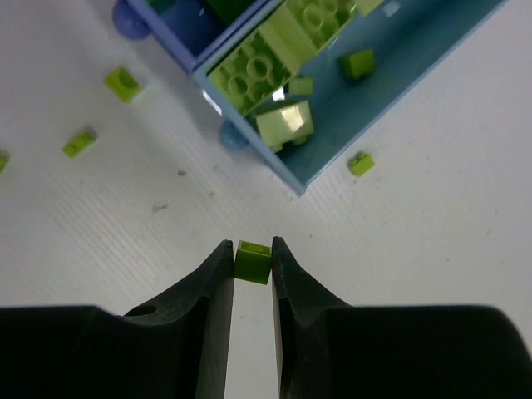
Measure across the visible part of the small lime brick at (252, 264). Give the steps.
Actual size ≈ 1.6 cm
Opposite edges: (249, 281), (257, 245)
Size in pixels = √((257 − 249)² + (281 − 245)²) = 37 px
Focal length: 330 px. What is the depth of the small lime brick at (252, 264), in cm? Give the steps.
Depth = focal length × actual size ÷ size in pixels = 330 × 1.6 ÷ 37 = 14.3 cm
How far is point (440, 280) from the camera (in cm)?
29.8
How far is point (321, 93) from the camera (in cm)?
21.9
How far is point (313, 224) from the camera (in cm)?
25.1
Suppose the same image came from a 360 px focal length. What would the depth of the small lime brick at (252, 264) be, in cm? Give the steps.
Depth = focal length × actual size ÷ size in pixels = 360 × 1.6 ÷ 37 = 15.6 cm
